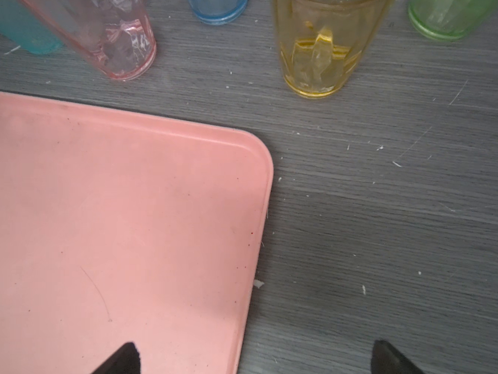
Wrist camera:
> Starting from the centre of the picture, which direction leads toward the salmon-pink tray at (89, 227), right or left?
left
> If arms enter from the left and right edges of the photo and the nearer arm always does the grasp, should the left arm take the short pink faceted tumbler at (96, 16)?
yes
